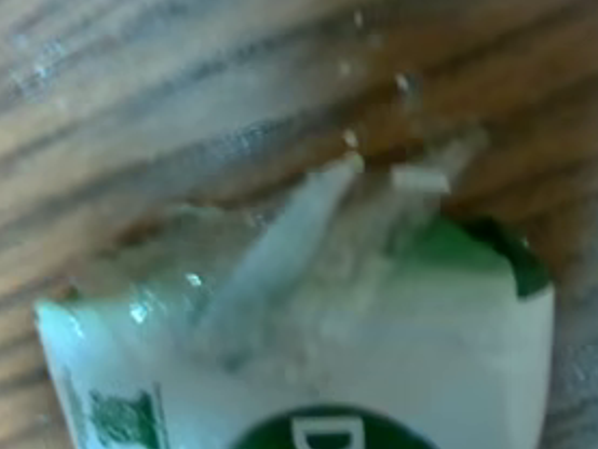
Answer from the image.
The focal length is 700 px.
Query: Work out how far pixel <398, 335> is from pixel <534, 33>.
(A) 4 centimeters
(B) 2 centimeters
Result: (A) 4 centimeters
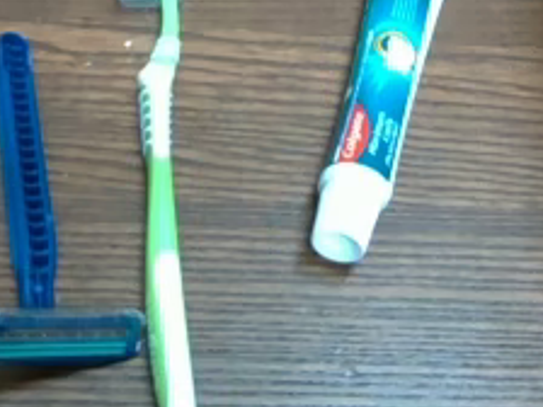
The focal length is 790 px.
Query: Work out how far pixel <127, 320> is from pixel <362, 393>.
(A) 6 centimeters
(B) 9 centimeters
Result: (A) 6 centimeters
